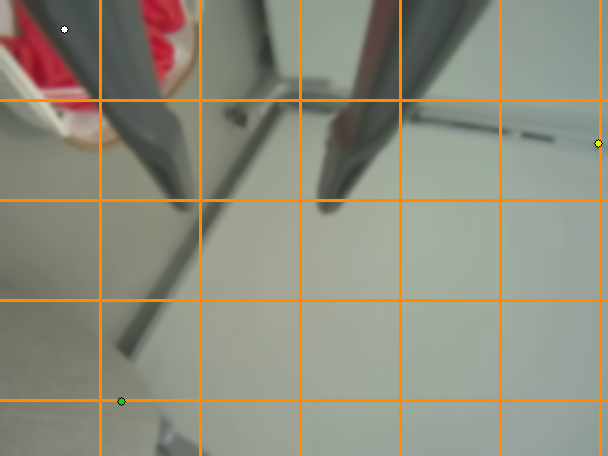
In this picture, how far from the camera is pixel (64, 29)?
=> Looks like 4.9 cm.
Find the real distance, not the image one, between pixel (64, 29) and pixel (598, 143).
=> Looks like 104.9 cm.
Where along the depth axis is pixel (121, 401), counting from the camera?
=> Close to 28.3 cm.
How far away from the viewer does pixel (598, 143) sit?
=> Its depth is about 78.2 cm.
